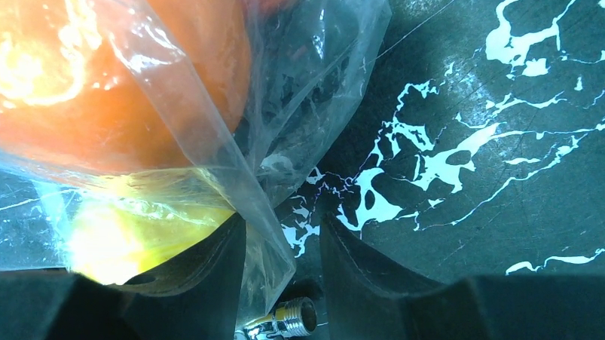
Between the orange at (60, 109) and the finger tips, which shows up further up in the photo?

the orange at (60, 109)

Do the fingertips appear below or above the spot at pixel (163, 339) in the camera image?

above

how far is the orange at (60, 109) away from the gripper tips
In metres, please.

0.093

